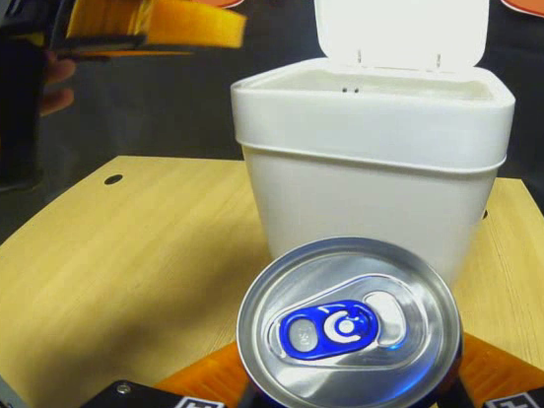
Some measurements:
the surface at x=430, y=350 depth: 0.080 m.
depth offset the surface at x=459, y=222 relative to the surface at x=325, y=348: 0.086 m.
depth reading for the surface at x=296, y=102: 0.175 m.
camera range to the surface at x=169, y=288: 0.342 m.
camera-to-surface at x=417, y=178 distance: 0.168 m.
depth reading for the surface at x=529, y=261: 0.257 m.
